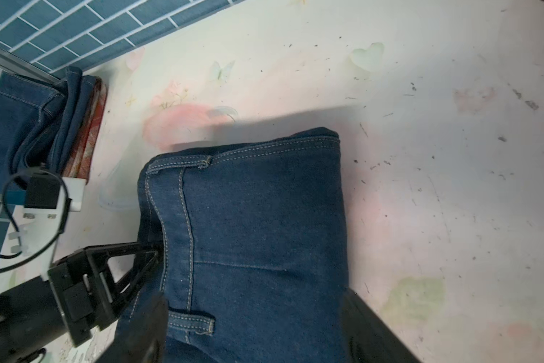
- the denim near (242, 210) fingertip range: 12.0 cm
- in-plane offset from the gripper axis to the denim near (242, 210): 0.4 cm to the left, 4.3 cm down
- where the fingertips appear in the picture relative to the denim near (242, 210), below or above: below
